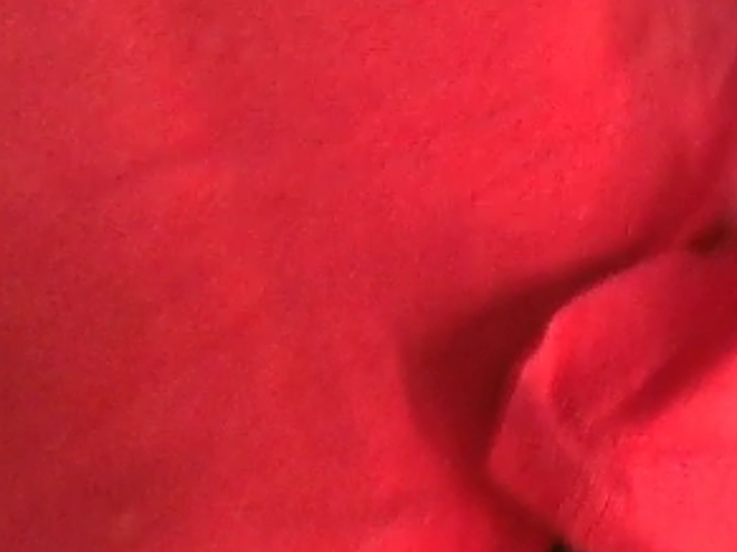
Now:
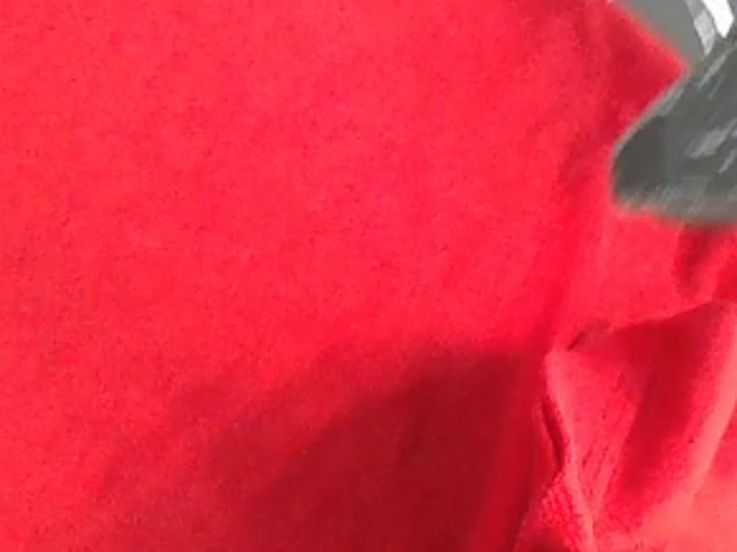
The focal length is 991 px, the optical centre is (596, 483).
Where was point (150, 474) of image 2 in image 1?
[400, 159]
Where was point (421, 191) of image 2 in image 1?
[650, 0]
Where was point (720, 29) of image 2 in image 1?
out of view
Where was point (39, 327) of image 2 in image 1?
out of view
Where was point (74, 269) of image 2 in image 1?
out of view
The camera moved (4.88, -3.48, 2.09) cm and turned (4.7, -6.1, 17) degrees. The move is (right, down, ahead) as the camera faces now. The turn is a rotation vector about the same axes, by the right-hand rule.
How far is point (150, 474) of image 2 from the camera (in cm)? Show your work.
Match in image 1: (400, 159)
Lens distortion: small
Corrected for the turn = (400, 159) rotated by (-4.7, 6.1, -17) degrees = (439, 304)
Parallax in x = 439 - 150 = 289 px
Pixels from centre = 439 - 596 = -157 px
Depth = (focal length * move right - pixels from centre * move ahead) / parallax = (991 * 4.88 - (-157) * 2.09) / 289 = (4836.08 - (-328.13)) / 289 = 5164.21 / 289 = 17.9 cm
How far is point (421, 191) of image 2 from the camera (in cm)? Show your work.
Match in image 1: (650, 0)
Lens distortion: small
Corrected for the turn = (650, 0) rotated by (-4.7, 6.1, -17) degrees = (623, 84)
Parallax in x = 623 - 421 = 202 px
Pixels from centre = 623 - 596 = 27 px
Depth = (focal length * move right - pixels from centre * move ahead) / parallax = (991 * 4.88 - 27 * 2.09) / 202 = (4836.08 - 56.43) / 202 = 4779.65 / 202 = 23.7 cm
